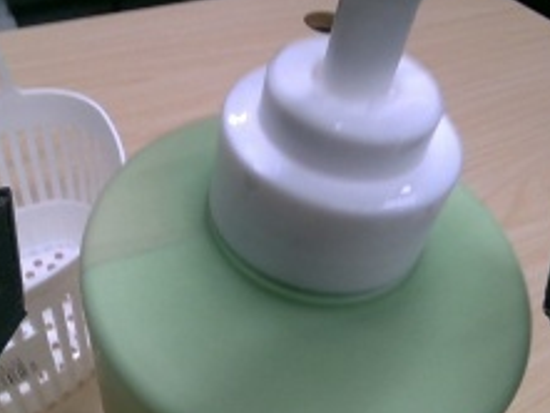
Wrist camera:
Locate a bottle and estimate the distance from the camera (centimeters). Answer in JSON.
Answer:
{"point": [304, 376], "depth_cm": 8.3}
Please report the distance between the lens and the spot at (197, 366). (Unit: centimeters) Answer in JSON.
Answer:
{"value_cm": 8.2}
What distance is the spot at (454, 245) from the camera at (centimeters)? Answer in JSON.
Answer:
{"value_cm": 10.5}
